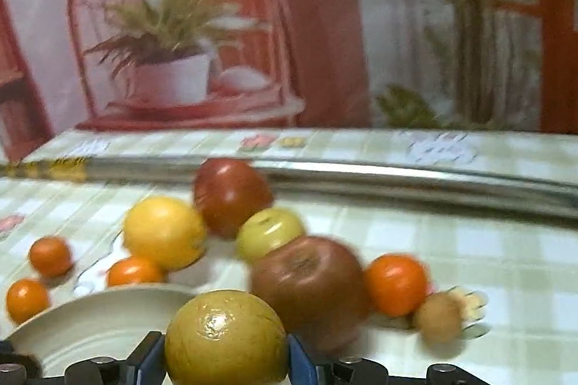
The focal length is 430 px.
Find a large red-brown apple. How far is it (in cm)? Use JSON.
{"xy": [312, 280], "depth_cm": 20.4}
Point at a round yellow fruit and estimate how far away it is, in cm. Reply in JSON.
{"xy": [225, 350], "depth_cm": 12.3}
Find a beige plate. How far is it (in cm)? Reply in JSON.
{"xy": [97, 324], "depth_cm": 26.5}
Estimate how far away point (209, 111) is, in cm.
73.7
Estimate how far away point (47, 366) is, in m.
0.249
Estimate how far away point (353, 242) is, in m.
0.304
